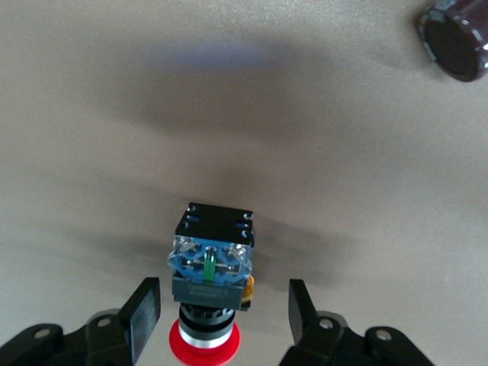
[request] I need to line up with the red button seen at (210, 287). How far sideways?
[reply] 0.2 inches left
